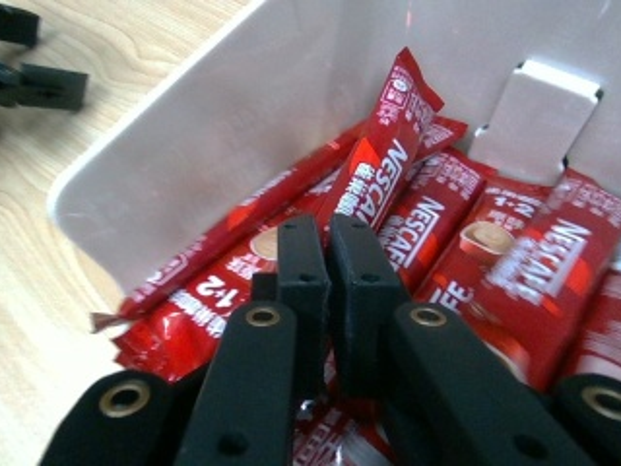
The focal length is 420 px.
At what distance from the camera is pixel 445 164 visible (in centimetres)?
16.7

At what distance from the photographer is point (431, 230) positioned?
0.139 meters

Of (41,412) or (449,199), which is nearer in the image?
(449,199)

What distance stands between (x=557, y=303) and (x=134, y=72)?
27.5 cm

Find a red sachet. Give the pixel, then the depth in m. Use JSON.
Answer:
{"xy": [373, 183], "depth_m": 0.125}

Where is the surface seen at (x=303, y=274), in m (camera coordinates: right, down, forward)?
(-0.001, 0.008, 0.080)

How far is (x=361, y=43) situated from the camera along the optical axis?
15.2 cm

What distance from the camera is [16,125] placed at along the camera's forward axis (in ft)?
0.867

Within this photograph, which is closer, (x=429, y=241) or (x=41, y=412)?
(x=429, y=241)

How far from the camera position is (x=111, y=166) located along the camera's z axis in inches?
3.79

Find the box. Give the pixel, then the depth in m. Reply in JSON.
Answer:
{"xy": [160, 166], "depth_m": 0.108}

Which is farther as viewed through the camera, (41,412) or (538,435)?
(41,412)

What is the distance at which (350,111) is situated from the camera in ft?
0.567

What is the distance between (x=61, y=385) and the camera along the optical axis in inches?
7.16

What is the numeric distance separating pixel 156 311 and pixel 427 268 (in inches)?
3.21

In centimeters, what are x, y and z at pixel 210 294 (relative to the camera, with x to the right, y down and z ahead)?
(-2.8, 1.7, 11.7)

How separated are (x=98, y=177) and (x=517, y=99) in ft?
0.435

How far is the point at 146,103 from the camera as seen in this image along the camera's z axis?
0.097 meters

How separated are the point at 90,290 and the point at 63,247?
33 mm
